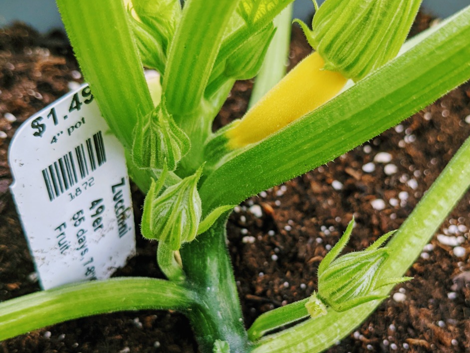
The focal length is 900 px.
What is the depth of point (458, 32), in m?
0.278
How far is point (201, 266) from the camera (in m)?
0.352
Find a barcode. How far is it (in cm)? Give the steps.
Position in the image: (74, 166)
Opposite edges: (46, 189), (103, 141)
Apparent span = √((103 − 46)² + (189 − 141)²) = 75 px
Actual span ≈ 2.7 cm
Distance from the camera = focal length × actual span / apparent span = 900 × 2.7 / 75 = 32.4 cm
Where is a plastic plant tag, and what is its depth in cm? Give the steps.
Position in the image: (73, 191)
Opposite edges: (60, 98), (84, 280)
Apparent span = √((84 − 60)² + (280 − 98)²) = 184 px
Actual span ≈ 6.7 cm
Distance from the camera = focal length × actual span / apparent span = 900 × 6.7 / 184 = 32.8 cm
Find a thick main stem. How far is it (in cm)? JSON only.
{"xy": [214, 292], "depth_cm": 35.4}
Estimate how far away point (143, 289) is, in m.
0.334
